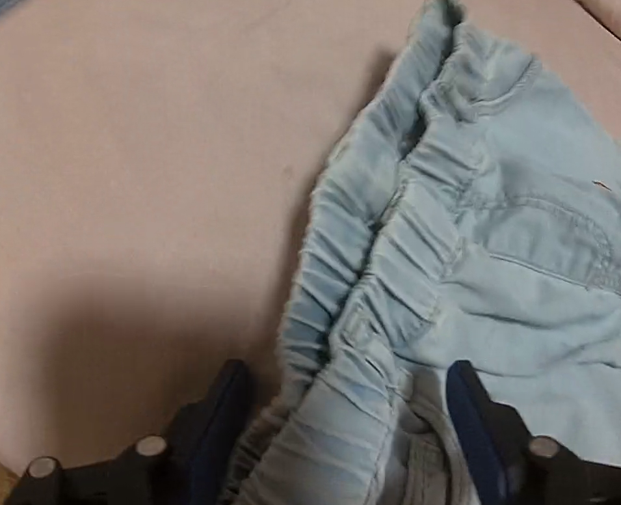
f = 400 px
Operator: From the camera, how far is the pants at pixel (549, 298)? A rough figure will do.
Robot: The pants at pixel (549, 298) sits about 13 cm away.
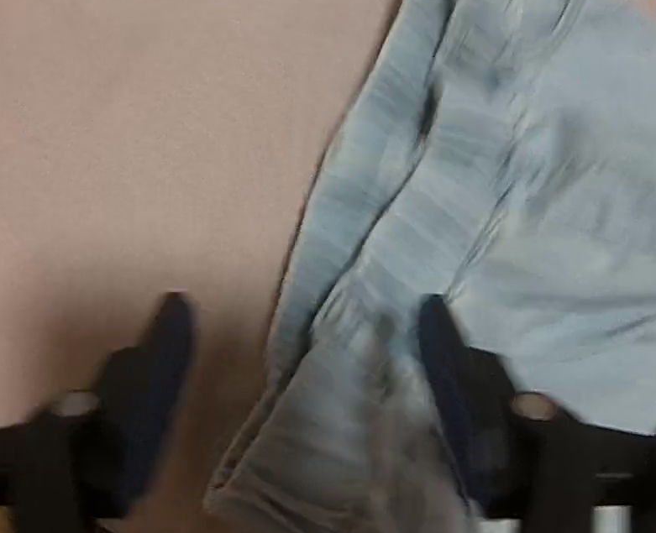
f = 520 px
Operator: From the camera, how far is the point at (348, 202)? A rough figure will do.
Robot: The point at (348, 202) sits about 18 cm away.
